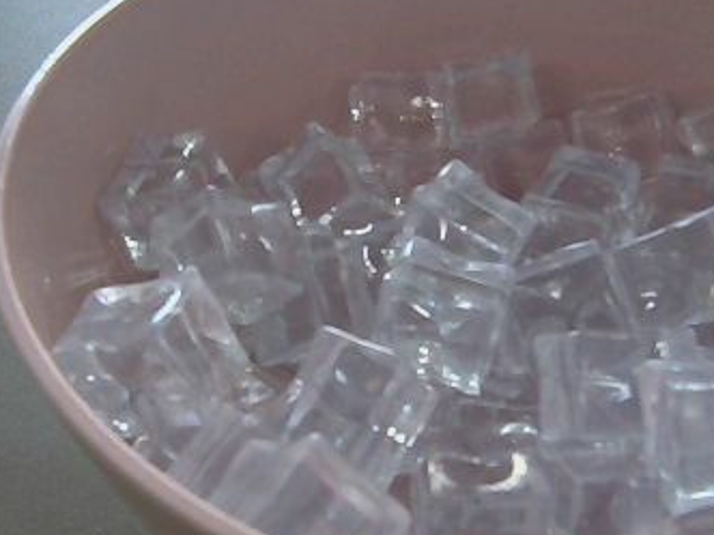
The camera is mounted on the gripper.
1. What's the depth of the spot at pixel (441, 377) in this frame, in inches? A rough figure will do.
8
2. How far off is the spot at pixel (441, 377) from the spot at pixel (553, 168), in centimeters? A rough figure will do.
7
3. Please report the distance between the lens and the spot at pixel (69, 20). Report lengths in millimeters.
407
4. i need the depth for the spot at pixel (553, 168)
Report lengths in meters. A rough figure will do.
0.25
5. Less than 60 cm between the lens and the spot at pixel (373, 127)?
Yep.
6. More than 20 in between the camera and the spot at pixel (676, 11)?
Nope.
